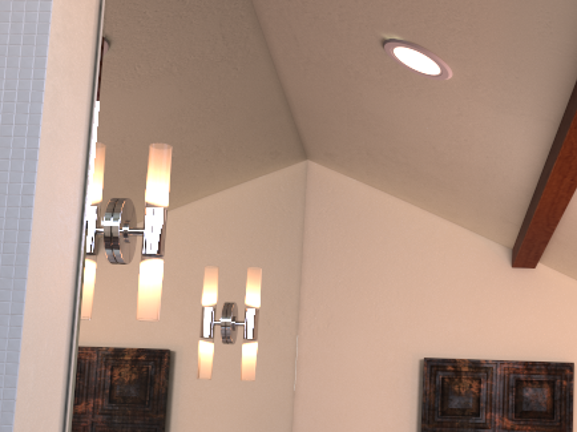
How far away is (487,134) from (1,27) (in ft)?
7.39

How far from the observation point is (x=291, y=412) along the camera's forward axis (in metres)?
5.03

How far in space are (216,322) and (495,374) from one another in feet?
7.00

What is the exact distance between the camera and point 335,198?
5327 millimetres

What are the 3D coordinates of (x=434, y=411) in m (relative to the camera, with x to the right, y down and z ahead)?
(0.62, 0.84, 4.97)

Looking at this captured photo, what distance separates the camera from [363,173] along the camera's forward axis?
16.9 feet

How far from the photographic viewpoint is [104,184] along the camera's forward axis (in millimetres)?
2096

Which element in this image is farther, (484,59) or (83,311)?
(484,59)

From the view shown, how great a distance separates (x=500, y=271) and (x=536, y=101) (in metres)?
1.91

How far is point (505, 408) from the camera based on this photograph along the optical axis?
16.2 feet

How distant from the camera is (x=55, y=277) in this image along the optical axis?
1.87m

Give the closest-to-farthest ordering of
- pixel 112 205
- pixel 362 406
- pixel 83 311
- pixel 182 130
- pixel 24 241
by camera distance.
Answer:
pixel 24 241 → pixel 83 311 → pixel 112 205 → pixel 182 130 → pixel 362 406

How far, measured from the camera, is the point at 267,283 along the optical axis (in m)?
4.18

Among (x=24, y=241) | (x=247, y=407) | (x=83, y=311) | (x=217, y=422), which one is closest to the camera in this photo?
(x=24, y=241)

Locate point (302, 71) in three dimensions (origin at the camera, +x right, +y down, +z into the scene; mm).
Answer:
(51, -496, 4154)

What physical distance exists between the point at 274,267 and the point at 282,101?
624mm

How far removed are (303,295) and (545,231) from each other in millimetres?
1248

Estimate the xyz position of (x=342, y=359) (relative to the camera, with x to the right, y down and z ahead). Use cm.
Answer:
(24, 63, 513)

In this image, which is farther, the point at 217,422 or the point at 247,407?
the point at 247,407

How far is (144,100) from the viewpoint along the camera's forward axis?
237cm

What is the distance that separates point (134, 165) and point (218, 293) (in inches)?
38.1

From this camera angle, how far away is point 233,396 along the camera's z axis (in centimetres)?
350

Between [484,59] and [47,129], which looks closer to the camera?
[47,129]
